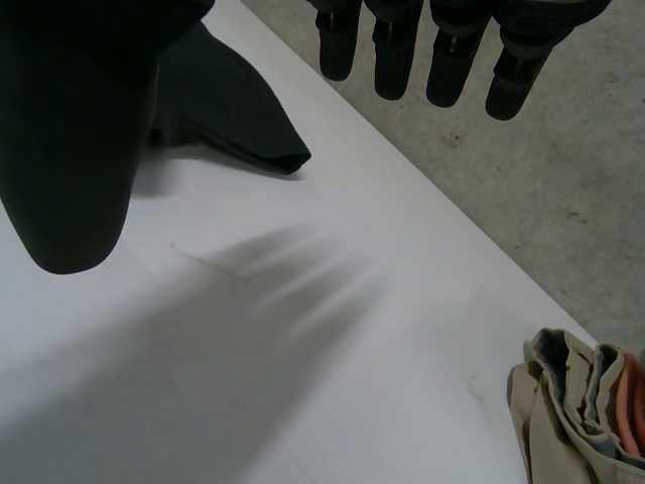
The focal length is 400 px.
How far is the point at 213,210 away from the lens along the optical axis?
26.4 cm

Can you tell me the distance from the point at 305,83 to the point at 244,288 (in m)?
0.472

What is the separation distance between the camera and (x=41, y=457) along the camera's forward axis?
12.6cm

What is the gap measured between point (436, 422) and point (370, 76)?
577mm

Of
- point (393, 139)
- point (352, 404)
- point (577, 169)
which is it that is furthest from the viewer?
point (393, 139)

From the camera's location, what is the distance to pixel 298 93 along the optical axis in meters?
0.552

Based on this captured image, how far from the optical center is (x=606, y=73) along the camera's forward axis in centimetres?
51.5

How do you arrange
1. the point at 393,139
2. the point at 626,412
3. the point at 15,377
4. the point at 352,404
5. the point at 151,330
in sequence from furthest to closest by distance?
the point at 393,139
the point at 626,412
the point at 352,404
the point at 151,330
the point at 15,377

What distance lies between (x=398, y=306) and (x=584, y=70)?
0.455 m

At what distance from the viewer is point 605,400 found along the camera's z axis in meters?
0.292

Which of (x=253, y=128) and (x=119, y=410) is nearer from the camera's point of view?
(x=119, y=410)

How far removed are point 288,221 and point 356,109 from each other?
1.489 feet

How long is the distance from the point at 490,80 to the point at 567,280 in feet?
1.057

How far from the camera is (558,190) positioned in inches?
22.53

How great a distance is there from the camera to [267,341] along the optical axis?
0.214 metres

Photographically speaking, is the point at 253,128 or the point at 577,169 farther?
the point at 577,169

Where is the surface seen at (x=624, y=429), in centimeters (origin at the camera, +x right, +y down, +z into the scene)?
(20.2, 12.6, 26.0)

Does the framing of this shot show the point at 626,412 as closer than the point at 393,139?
Yes

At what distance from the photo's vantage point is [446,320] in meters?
0.347

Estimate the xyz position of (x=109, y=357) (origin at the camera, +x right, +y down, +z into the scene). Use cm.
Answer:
(-8.5, 4.8, 15.9)

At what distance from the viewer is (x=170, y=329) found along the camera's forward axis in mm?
184

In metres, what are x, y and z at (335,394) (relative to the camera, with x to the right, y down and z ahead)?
(0.009, 0.085, 0.215)

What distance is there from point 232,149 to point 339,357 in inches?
7.39
